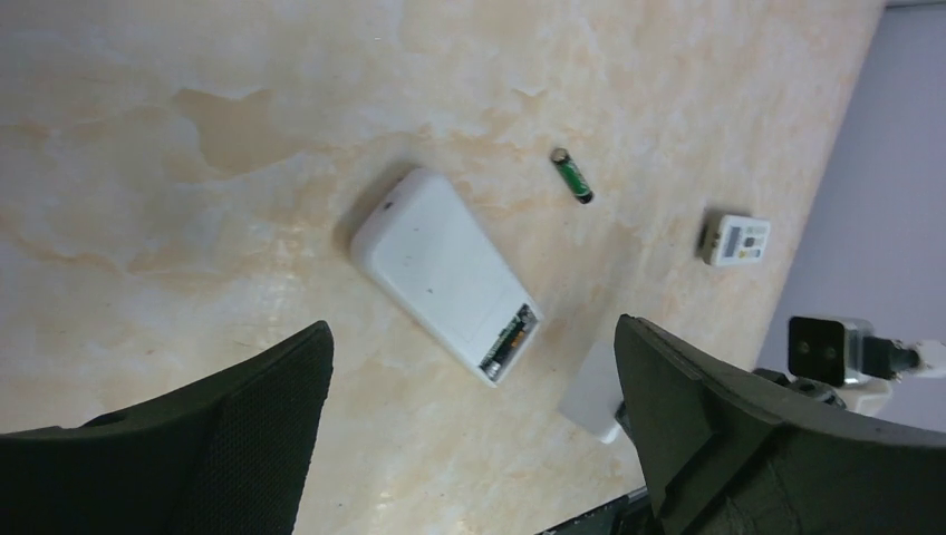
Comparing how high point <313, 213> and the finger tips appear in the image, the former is higher.
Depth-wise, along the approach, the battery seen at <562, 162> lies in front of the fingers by 14.4 cm.
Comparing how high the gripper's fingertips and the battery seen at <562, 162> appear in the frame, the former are lower.
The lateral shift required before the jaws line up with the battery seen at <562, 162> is 4.7 cm right.
